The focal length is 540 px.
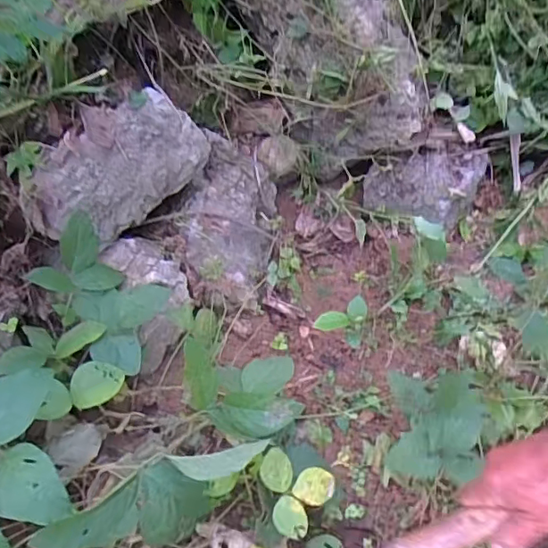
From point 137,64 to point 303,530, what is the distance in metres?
0.81

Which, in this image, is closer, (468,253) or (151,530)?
(151,530)

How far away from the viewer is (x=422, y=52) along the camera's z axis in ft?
3.53

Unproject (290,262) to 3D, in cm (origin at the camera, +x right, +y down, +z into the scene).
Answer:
(3.1, -2.1, 101.5)

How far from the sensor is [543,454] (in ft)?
1.43

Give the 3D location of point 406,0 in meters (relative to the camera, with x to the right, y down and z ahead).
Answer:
(0.273, -0.563, 1.101)

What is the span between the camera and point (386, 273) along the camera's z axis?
1.03 meters

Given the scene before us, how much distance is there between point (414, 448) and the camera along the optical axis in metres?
0.71

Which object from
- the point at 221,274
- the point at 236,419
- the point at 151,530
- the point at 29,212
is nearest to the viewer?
the point at 151,530

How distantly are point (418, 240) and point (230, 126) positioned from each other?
1.465ft

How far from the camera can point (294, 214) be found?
1133 millimetres

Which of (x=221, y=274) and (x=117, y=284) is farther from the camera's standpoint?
(x=221, y=274)

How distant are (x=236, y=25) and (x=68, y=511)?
80.4 cm

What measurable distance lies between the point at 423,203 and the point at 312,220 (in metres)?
0.22

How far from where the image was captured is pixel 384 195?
1.06 meters

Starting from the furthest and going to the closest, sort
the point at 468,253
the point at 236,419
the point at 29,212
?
the point at 468,253
the point at 29,212
the point at 236,419

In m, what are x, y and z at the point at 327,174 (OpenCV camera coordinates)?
(0.112, -0.209, 1.125)

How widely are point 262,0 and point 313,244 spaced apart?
0.45 m

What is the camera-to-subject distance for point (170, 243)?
38.18 inches

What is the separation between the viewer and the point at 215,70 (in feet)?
3.04

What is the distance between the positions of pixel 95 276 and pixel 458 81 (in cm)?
76.7

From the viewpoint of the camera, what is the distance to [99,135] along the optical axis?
33.44 inches

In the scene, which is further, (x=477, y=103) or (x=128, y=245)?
(x=477, y=103)
